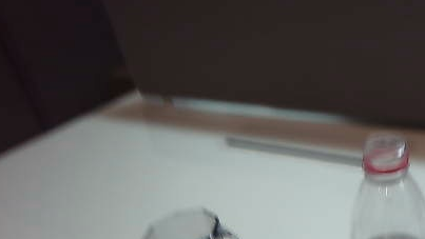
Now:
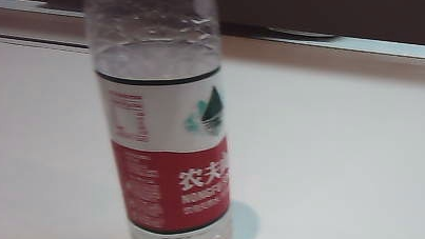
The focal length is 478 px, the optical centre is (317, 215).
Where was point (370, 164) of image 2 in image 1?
out of view
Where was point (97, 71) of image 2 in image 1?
out of view
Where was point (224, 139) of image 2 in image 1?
out of view
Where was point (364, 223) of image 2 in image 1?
out of view
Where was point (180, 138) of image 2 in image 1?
out of view
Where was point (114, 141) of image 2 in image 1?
out of view
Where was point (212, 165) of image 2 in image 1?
out of view
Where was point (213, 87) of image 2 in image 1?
out of view
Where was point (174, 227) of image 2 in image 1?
out of view
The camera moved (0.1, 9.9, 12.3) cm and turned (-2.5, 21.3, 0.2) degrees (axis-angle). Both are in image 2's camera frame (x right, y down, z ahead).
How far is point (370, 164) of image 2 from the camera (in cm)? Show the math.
Same point in image 1: out of view, so can't triangulate
Depth ~ 43.4 cm
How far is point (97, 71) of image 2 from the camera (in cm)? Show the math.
Same point in image 1: out of view, so can't triangulate
Depth ~ 23.6 cm
